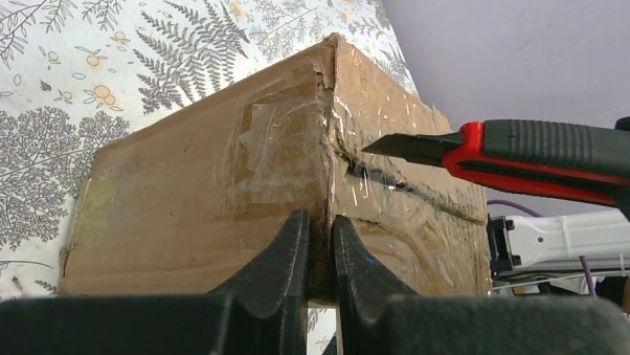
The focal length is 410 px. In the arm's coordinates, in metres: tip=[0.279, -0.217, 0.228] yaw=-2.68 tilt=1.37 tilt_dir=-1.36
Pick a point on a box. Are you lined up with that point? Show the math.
Box: at (186, 197)
Going straight down, the gripper lands at: (81, 269)
Gap right in the picture ≈ -0.012 m (measured parallel to the ground, though from here the point appears right of the landing spot)
Gap up in the picture ≈ 0.021 m
Picture right, in the arm's axes = (cos(yaw), sin(yaw)) = (cos(-2.68), sin(-2.68)) = (-0.895, -0.445)
Picture up, in the arm's axes = (-sin(yaw), cos(yaw)) = (0.445, -0.895)
Move = gap right × picture right + gap up × picture up = -0.012 × (-0.895, -0.445) + 0.021 × (0.445, -0.895) = (0.020, -0.013) m
Target = tip + move = (0.279, -0.217) + (0.020, -0.013) = (0.299, -0.230) m
Length of the move = √(0.020² + (-0.013)²) = 0.024 m
Lined up (within 0.02 m)? 0.024 ≥ 0.02, so no
